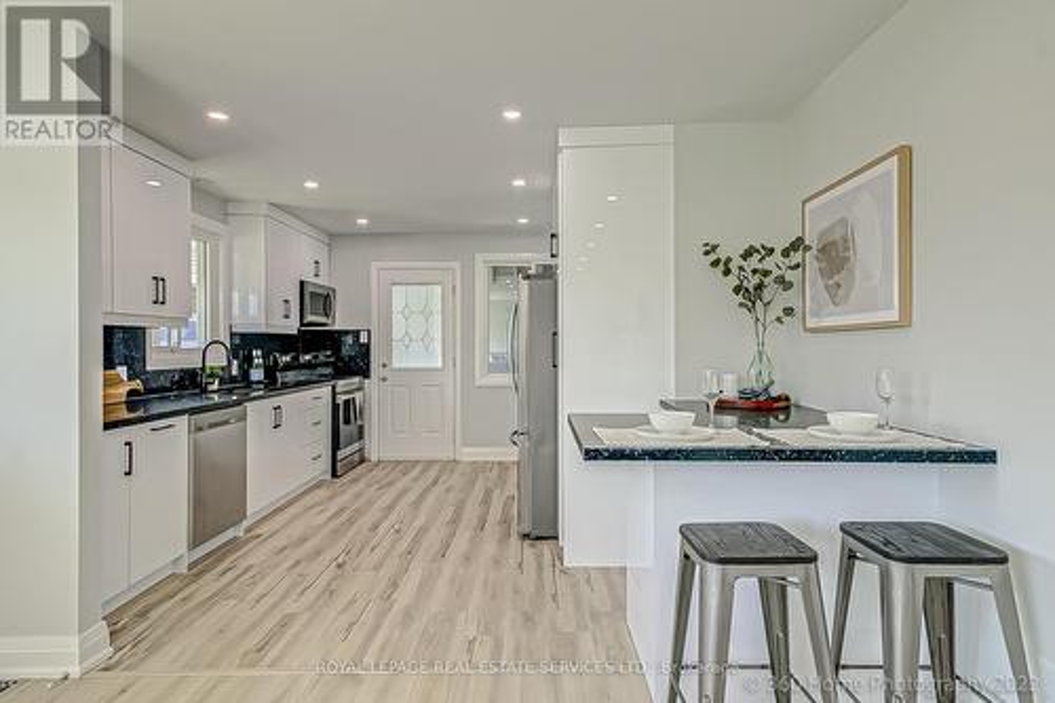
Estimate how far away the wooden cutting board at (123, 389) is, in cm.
343.6
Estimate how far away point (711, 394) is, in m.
2.559
